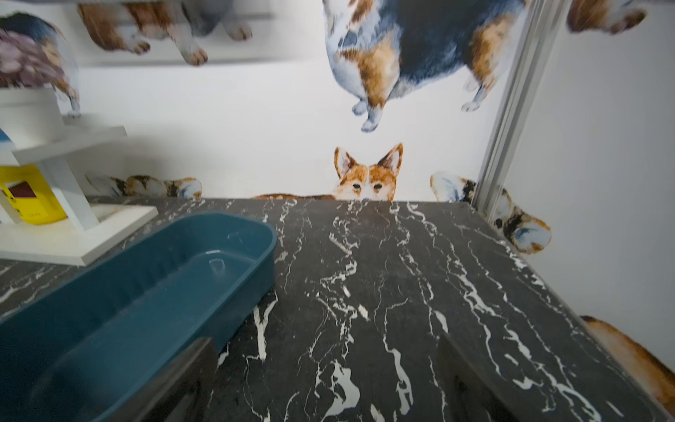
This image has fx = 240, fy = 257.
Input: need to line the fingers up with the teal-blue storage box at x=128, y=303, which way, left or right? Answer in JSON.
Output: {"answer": "left"}
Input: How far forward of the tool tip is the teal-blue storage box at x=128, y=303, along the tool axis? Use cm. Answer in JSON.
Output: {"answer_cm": 14.5}
